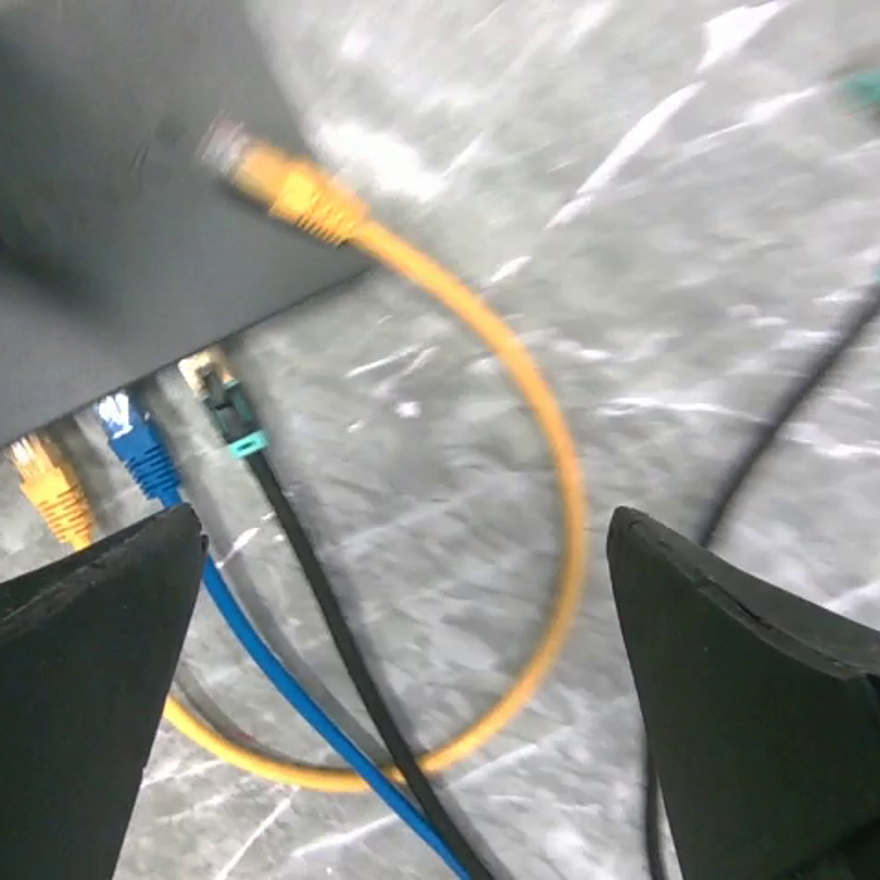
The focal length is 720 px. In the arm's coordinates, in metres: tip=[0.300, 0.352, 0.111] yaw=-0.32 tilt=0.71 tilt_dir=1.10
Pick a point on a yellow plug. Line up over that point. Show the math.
Yellow plug: pixel (50, 484)
Where the gripper would land: (379, 443)
Error right in the image ≈ -0.098 m
Error up in the image ≈ -0.006 m
Image right, in the arm's axes = (cos(yaw), sin(yaw)) = (cos(-0.32), sin(-0.32)) = (0.949, -0.315)
Image up, in the arm's axes = (-sin(yaw), cos(yaw)) = (0.315, 0.949)
Move = error right · image right + error up · image up = -0.098 · (0.949, -0.315) + (-0.006) · (0.315, 0.949) = (-0.095, 0.025) m
New position = tip + move = (0.300, 0.352) + (-0.095, 0.025) = (0.205, 0.377) m
Length of the move = √((-0.095)² + 0.025²) = 0.098 m
Lined up already (within 0.02 m)? 0.098 ≥ 0.02, so no
